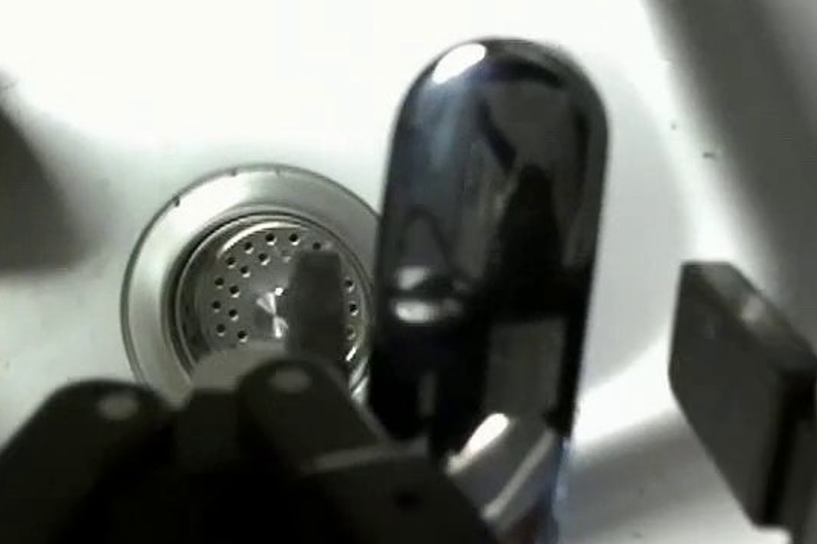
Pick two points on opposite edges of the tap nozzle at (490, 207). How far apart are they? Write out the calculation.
Real size ~ 5.2 cm
Edge pixels: (465, 442), (509, 40)
Size in the image = sqrt((509 - 465)**2 + (442 - 40)**2) = 404 px
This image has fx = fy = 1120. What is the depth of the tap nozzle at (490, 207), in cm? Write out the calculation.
Depth = focal length * real size / size in the image = 1120 * 5.2 / 404 = 14.4 cm
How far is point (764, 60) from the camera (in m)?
0.38
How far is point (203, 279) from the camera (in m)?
0.47
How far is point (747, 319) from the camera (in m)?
0.14
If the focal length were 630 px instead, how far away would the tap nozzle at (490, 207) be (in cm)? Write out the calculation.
Depth = focal length * real size / size in the image = 630 * 5.2 / 404 = 8.1 cm
